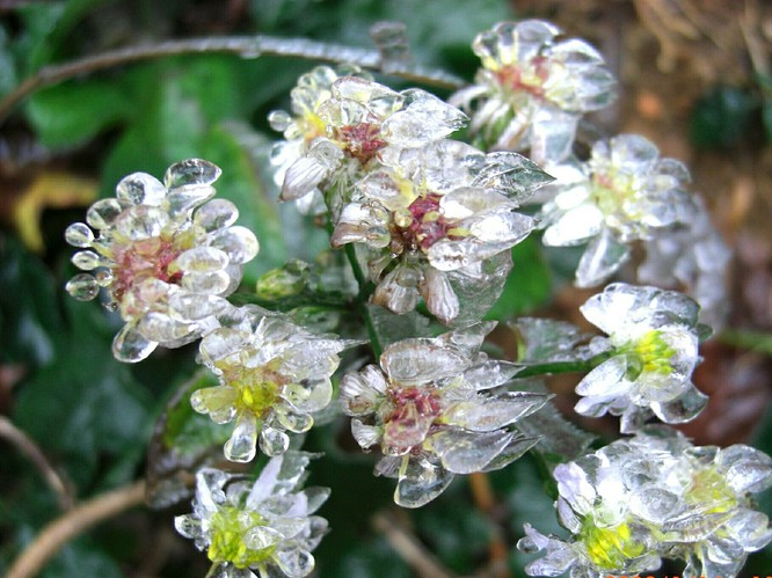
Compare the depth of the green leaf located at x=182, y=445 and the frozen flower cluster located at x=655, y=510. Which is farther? My answer is the green leaf.
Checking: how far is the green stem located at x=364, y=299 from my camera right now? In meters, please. 0.13 m from the camera.
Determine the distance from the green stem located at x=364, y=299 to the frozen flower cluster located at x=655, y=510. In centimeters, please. Looks like 4 cm.
